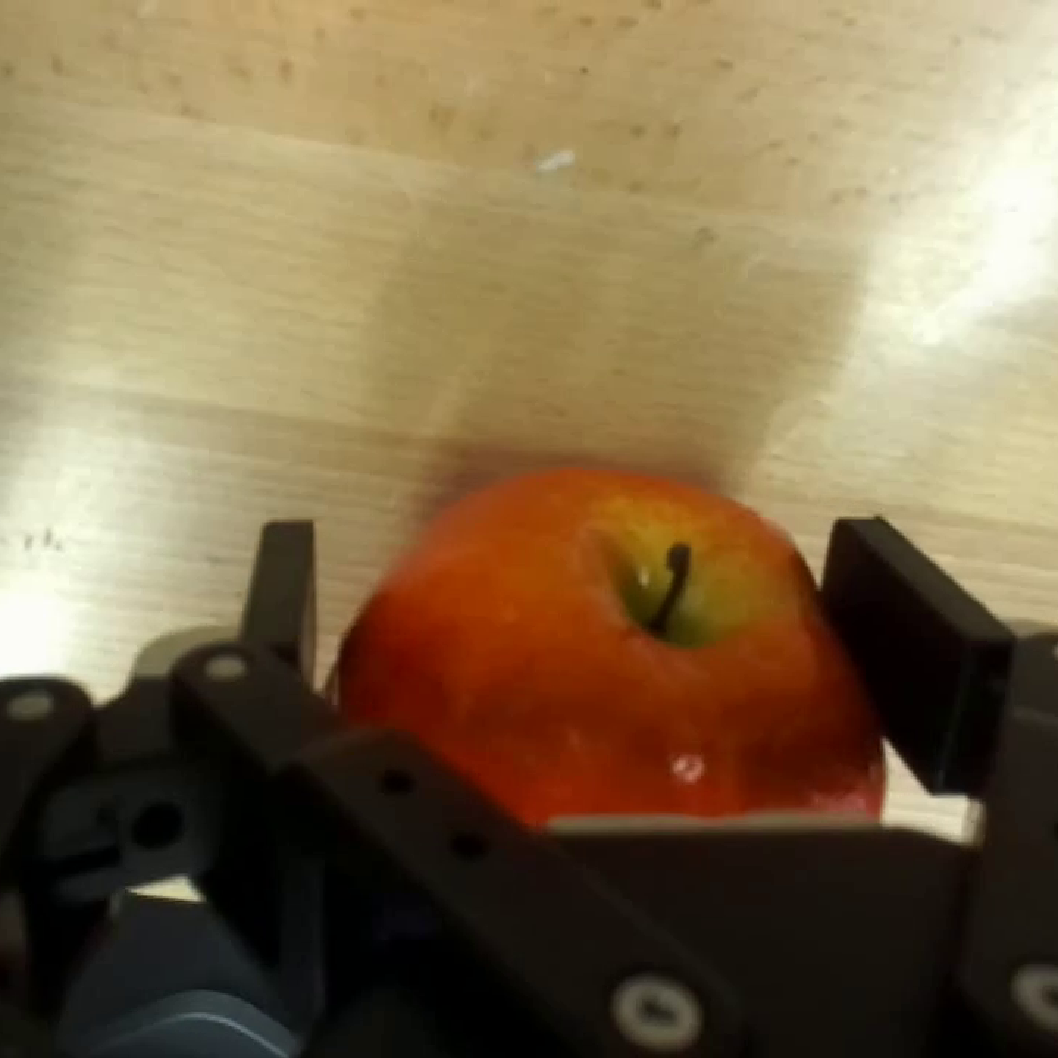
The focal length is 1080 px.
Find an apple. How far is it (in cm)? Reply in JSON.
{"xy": [600, 647], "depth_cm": 13.5}
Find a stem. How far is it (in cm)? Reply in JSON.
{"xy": [679, 572], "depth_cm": 14.9}
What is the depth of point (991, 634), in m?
0.128
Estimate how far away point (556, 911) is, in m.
0.073
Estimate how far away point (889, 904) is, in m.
0.086
